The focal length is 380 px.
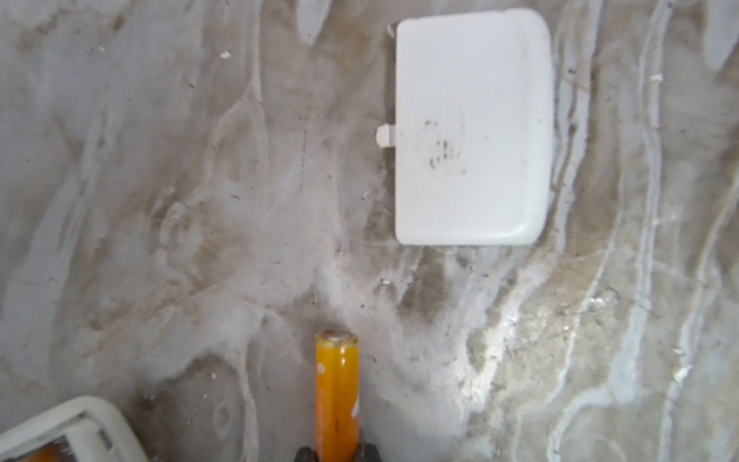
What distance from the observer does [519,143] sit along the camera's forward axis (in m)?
0.089

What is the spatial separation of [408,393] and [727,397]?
2.98 inches

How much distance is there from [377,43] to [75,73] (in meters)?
0.075

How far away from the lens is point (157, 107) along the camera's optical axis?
0.091 meters

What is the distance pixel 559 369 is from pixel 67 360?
125 mm

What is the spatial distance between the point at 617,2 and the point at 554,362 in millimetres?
79

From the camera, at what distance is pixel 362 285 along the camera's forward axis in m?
0.094

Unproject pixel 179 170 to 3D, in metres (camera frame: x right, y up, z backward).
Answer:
(-0.048, 0.014, -0.092)

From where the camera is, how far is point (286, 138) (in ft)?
0.305

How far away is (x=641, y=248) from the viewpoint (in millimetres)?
97

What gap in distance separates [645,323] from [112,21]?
146 mm

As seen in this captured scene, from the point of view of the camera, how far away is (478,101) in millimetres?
89

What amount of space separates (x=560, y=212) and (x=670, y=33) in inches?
1.74

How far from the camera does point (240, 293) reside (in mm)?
93

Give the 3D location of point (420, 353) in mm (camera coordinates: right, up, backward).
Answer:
(12, -29, -95)

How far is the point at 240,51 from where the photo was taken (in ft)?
0.303

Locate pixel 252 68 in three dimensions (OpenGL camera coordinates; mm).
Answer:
(-29, 37, -92)

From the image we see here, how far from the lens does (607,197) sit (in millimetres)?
97
